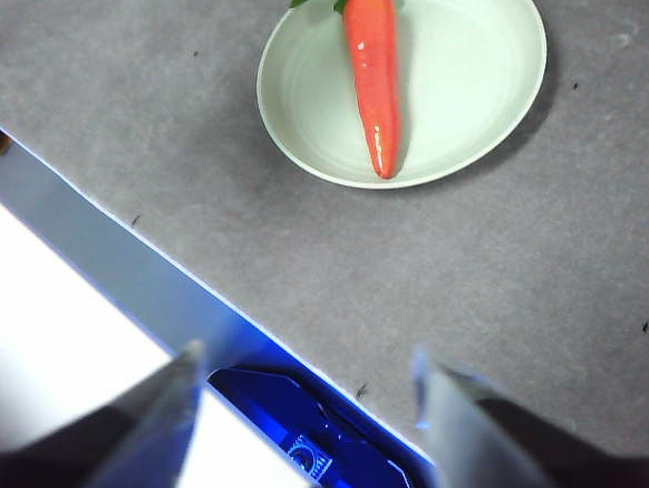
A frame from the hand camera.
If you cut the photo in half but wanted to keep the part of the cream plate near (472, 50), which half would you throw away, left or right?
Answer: left
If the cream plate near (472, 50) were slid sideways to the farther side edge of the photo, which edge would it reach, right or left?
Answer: left
